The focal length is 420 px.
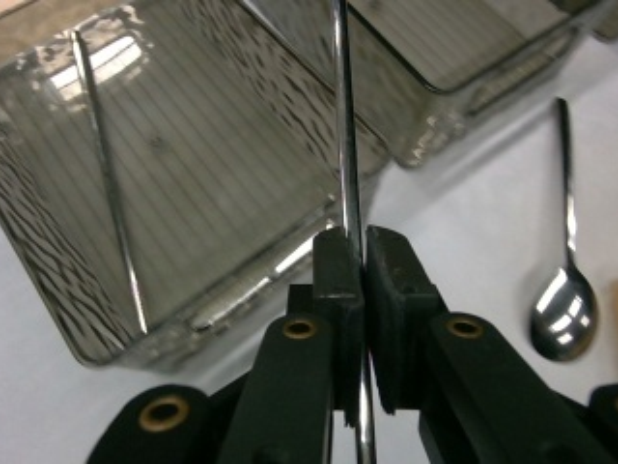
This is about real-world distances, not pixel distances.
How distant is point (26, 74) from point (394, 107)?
262mm

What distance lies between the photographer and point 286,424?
0.05 metres

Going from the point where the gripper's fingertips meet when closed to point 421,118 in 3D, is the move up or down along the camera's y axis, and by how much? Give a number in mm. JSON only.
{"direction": "up", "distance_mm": 68}

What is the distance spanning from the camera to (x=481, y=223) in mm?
256

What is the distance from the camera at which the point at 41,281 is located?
0.552 feet

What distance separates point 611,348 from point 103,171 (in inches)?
12.61

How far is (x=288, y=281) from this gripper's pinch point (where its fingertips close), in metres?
0.13

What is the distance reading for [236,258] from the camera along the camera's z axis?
248 mm

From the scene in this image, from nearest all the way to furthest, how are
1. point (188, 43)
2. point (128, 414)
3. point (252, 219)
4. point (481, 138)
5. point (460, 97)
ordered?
1. point (128, 414)
2. point (460, 97)
3. point (252, 219)
4. point (481, 138)
5. point (188, 43)

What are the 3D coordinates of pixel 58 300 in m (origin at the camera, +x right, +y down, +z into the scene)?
(-0.101, 0.028, 0.171)

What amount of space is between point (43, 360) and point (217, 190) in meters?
0.13

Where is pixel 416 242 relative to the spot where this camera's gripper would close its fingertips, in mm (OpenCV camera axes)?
(52, -1, 138)

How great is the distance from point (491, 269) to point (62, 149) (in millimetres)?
282

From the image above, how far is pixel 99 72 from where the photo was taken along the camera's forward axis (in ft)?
0.99

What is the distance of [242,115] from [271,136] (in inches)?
1.04

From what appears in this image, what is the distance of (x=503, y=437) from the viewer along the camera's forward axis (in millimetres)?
48

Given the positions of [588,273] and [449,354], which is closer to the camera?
[449,354]

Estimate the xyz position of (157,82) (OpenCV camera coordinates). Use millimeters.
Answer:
(-106, -105, 297)

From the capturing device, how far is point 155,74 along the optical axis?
0.981ft

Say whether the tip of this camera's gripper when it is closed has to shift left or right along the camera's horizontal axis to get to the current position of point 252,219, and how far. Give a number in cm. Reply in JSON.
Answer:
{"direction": "left", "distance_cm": 4.8}

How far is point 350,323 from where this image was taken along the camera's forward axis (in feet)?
0.25

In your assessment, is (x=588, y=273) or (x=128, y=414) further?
(x=588, y=273)

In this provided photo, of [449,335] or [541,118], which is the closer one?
[449,335]

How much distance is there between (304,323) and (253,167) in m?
0.21

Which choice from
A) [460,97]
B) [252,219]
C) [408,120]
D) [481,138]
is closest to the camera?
[460,97]

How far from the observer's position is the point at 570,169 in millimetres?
268

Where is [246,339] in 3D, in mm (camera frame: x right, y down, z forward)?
(-34, 59, 232)
